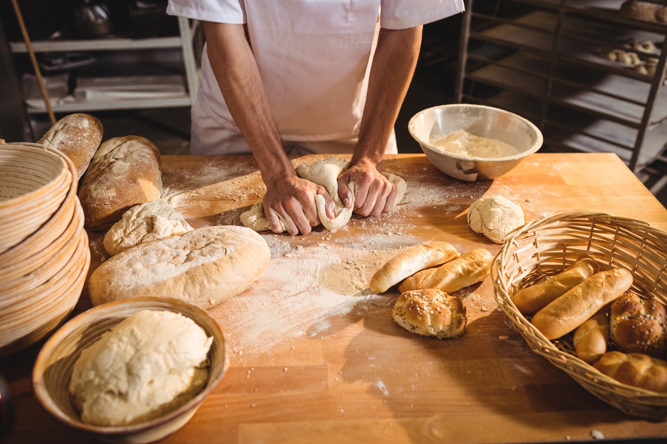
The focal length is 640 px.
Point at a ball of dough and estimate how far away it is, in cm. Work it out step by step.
Position in the image: (145, 226)
Endpoints: (104, 239), (182, 215)
Size in pixels = √((182 - 104)² + (239 - 215)²) = 82 px
Actual size ≈ 14.0 cm
Distance = focal length × actual size / size in pixels = 640 × 14.0 / 82 = 109.3 cm
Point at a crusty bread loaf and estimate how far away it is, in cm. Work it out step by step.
Position in the image: (185, 267)
Endpoints: (89, 283), (270, 253)
Size in pixels = √((270 - 89)² + (283 - 253)²) = 183 px
Actual size ≈ 28.4 cm
Distance = focal length × actual size / size in pixels = 640 × 28.4 / 183 = 99.3 cm
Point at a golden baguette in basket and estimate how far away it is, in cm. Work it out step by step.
Position in the image: (581, 303)
Endpoints: (538, 329), (629, 272)
Size in pixels = √((629 - 538)² + (329 - 272)²) = 107 px
Actual size ≈ 15.3 cm
Distance = focal length × actual size / size in pixels = 640 × 15.3 / 107 = 91.5 cm
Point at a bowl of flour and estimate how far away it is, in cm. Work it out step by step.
Position in the image: (474, 139)
Endpoints: (410, 133), (541, 146)
Size in pixels = √((541 - 410)² + (146 - 133)²) = 132 px
Actual size ≈ 27.9 cm
Distance = focal length × actual size / size in pixels = 640 × 27.9 / 132 = 135.3 cm
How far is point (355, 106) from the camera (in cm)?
143.8
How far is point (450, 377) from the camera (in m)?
0.905
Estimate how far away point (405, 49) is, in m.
1.311
